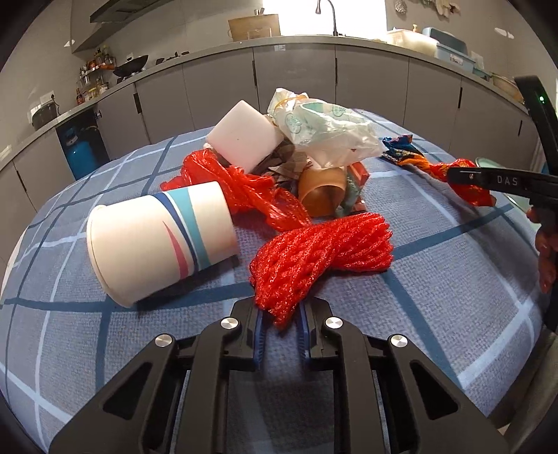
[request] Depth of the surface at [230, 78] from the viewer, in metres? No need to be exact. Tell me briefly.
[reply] Looking through the camera, the surface at [230, 78] is about 0.95 metres away.
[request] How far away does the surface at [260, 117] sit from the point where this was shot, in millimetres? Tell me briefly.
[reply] The surface at [260, 117] sits 178 millimetres from the camera.
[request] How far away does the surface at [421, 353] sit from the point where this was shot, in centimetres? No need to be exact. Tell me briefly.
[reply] The depth of the surface at [421, 353] is 5 centimetres.
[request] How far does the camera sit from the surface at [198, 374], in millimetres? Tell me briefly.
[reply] Along the camera's viewing axis, the surface at [198, 374] is 49 millimetres out.
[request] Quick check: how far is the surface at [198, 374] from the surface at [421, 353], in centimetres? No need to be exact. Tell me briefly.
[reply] The straight-line distance between the surface at [198, 374] and the surface at [421, 353] is 7 centimetres.
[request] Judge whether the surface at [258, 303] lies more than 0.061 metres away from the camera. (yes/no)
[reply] Yes
